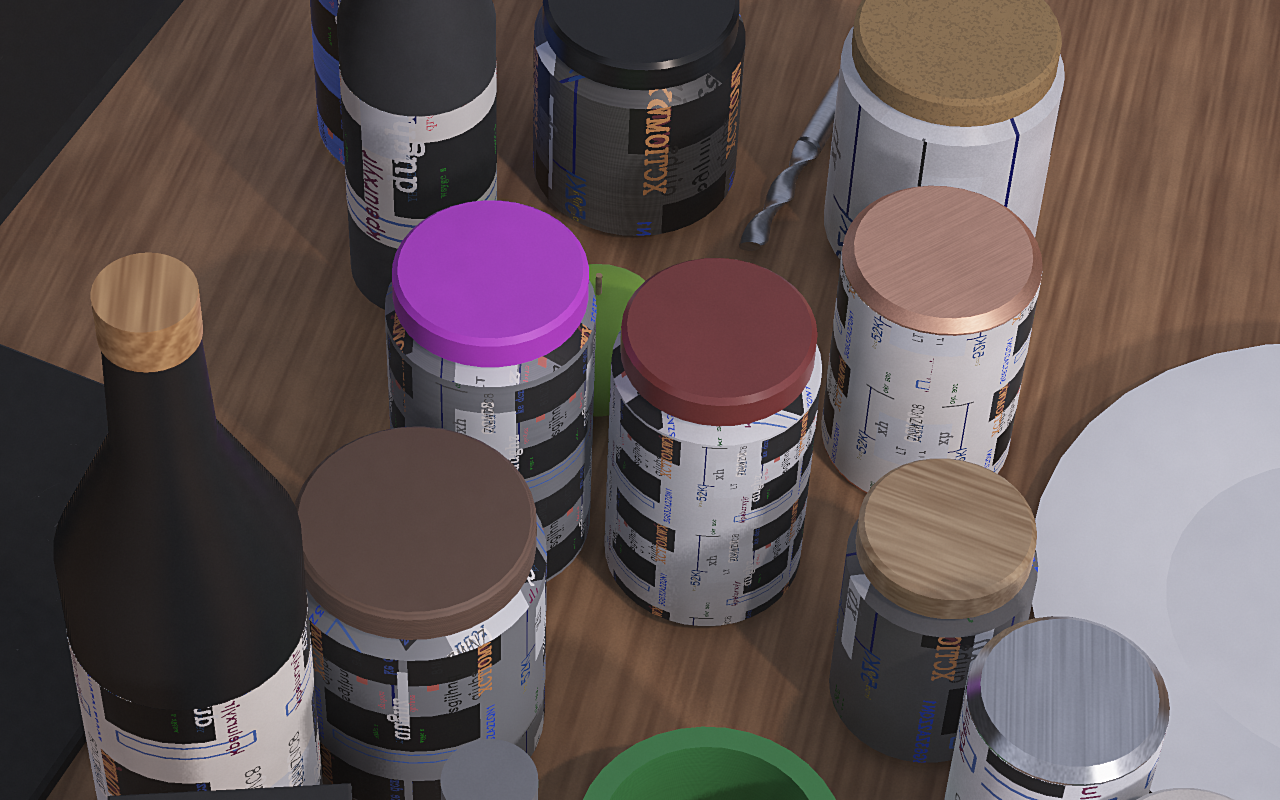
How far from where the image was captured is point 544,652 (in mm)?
1118

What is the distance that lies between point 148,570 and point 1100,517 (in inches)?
16.65

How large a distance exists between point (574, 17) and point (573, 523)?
211 millimetres

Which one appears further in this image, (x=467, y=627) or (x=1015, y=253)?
(x=1015, y=253)

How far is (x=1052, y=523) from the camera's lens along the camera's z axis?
3.962ft

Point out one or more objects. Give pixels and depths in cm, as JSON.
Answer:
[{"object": "jar", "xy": [501, 350], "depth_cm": 108.5}]

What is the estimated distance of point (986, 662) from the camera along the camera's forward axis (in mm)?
1033

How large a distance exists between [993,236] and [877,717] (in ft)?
0.603

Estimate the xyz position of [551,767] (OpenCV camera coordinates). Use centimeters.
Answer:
(-3.2, 13.3, 114.6)

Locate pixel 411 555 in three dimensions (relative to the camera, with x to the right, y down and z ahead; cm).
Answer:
(-7.6, 5.2, 105.5)

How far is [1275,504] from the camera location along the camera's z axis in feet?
4.034

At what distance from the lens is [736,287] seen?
1120 mm

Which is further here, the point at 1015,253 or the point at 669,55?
the point at 669,55

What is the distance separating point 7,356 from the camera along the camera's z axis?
1.250m

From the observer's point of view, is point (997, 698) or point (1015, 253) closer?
point (997, 698)

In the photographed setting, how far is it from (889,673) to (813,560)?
0.352ft

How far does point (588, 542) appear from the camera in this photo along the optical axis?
1.212 meters

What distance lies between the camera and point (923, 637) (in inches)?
42.82
